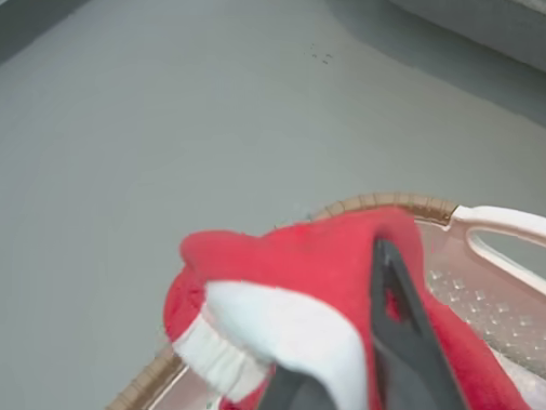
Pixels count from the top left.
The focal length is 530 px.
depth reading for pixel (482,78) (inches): 19
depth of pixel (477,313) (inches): 10
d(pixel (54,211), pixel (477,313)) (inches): 14
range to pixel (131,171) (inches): 19
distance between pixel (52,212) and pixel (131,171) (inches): 3
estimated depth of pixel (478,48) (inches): 20
